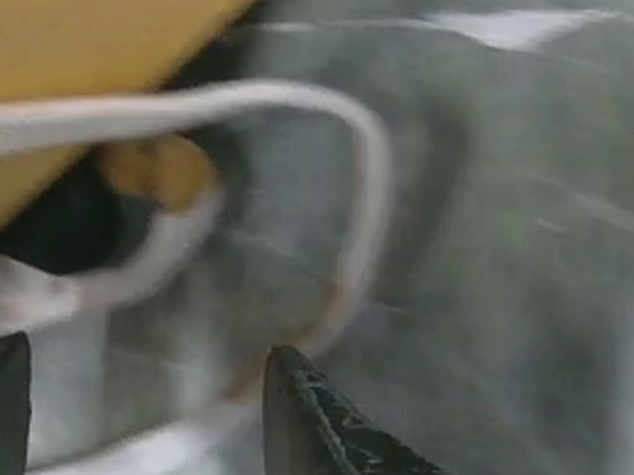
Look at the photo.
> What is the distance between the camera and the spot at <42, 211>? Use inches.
6.1 inches
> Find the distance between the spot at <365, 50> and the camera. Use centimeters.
18.0 centimeters
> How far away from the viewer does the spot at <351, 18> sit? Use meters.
0.182 meters
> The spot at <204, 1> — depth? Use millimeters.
124 millimeters
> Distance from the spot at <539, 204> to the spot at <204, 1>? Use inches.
2.8 inches
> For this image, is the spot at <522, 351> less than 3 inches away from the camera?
no
